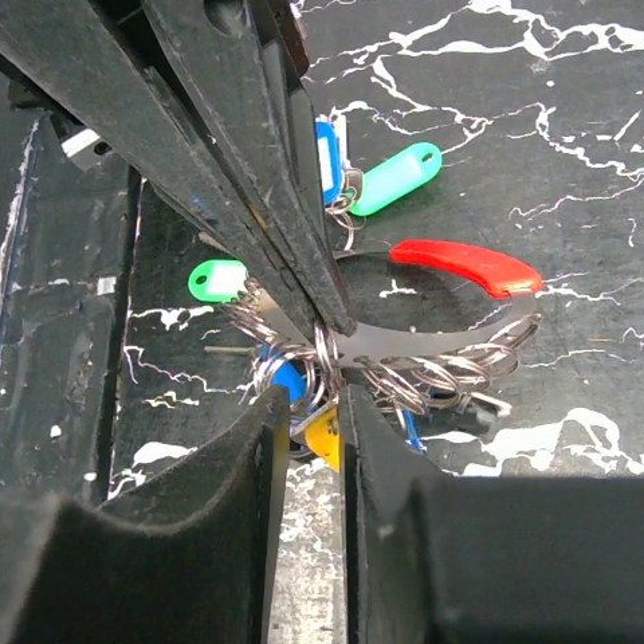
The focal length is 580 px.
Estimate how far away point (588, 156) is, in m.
0.26
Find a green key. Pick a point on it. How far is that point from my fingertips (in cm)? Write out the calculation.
Where the fingertips would meet: pixel (311, 397), depth ≈ 14.9 cm
Green key: pixel (409, 168), depth ≈ 25.9 cm
Ahead = object depth − fingertip depth = 25.9 − 14.9 = 11.0 cm
Right of the fingertips ≈ 3.8 cm
Down from the fingertips ≈ -8.9 cm
Straight-line distance = √(ahead² + right² + down²) = √(11.0² + 3.8² + (-8.9)²) = 14.7 cm
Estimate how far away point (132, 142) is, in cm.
12.0
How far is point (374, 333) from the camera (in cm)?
15.9
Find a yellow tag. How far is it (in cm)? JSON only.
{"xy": [322, 432], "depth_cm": 16.9}
